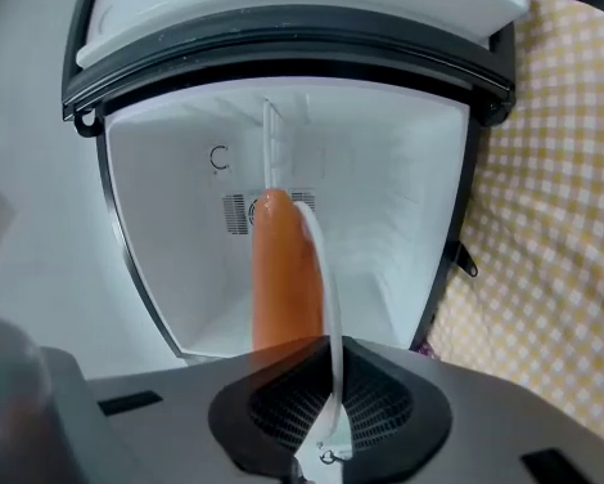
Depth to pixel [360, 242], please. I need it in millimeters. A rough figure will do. 424 millimetres
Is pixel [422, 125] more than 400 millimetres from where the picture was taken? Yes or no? No
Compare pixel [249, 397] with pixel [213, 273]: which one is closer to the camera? Pixel [249, 397]
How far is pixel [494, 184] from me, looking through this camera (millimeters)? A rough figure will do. 147 millimetres
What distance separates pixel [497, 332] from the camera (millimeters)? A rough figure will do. 137 millimetres
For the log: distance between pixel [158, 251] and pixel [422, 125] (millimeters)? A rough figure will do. 417 millimetres
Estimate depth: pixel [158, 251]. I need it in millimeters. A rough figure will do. 266 millimetres
